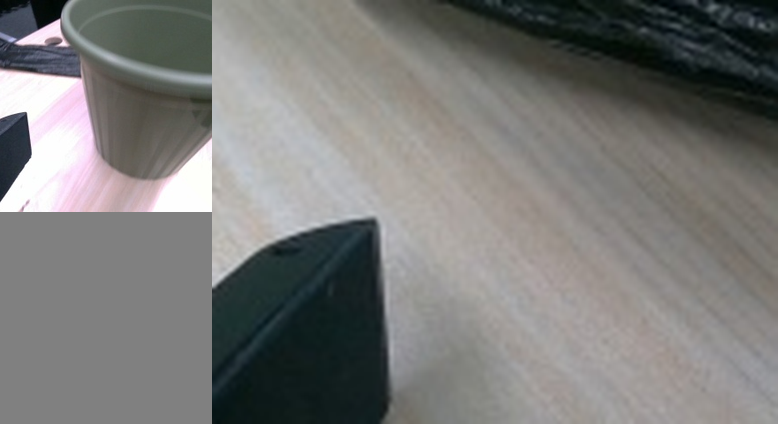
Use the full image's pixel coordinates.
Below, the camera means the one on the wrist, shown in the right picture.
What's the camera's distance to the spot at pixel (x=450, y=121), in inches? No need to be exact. 5 in, roughly.
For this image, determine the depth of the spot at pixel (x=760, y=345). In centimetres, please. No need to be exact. Depth: 10 cm.
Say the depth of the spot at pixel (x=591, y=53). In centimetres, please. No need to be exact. The spot at pixel (x=591, y=53) sits about 12 cm away.
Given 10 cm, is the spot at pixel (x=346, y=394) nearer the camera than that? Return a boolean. true
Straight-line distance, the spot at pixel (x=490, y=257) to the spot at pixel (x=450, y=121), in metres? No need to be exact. Roughly 0.02 m.
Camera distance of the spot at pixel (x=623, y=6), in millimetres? Approximately 107 mm.
